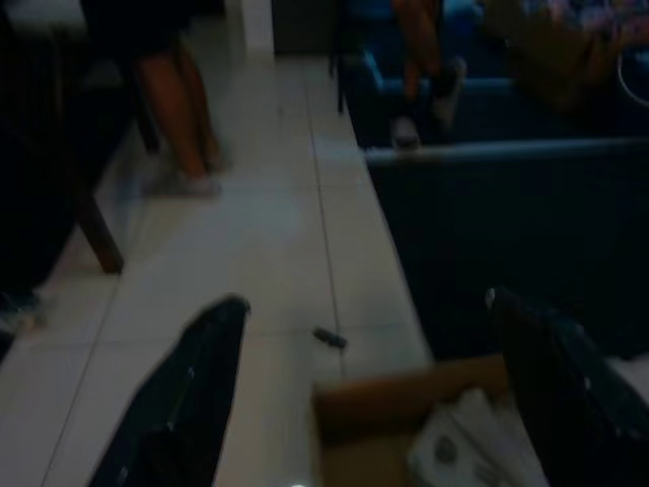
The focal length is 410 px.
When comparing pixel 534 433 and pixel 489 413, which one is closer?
pixel 534 433

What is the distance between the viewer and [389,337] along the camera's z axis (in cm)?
91.7

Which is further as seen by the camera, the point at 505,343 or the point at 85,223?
the point at 85,223

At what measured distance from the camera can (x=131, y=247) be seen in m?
1.090

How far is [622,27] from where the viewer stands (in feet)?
4.777

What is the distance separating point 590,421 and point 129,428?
0.075 meters

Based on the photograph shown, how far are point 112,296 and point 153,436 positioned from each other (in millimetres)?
1039

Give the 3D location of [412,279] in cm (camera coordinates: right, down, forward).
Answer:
(20.8, 8.4, 103.0)

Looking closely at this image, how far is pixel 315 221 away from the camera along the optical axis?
1172 mm

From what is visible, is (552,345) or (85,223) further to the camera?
(85,223)

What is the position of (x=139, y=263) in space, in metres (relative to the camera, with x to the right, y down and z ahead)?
(-0.485, 0.045, 1.053)

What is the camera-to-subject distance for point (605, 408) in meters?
0.065

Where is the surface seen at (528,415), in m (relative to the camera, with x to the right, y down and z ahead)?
(0.043, 0.036, 0.088)

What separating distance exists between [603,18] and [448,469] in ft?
5.322

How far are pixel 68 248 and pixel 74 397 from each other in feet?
1.433

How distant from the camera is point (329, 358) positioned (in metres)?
0.880

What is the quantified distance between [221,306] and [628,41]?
6.172 ft

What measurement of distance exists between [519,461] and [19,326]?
3.341ft

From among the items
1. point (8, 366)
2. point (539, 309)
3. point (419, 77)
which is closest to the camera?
point (539, 309)

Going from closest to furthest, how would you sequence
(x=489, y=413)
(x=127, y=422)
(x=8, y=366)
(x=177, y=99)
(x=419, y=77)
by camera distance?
(x=127, y=422), (x=489, y=413), (x=8, y=366), (x=177, y=99), (x=419, y=77)

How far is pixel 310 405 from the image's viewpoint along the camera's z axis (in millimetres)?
631

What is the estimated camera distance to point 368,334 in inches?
36.26

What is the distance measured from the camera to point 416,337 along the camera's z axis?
3.010 ft
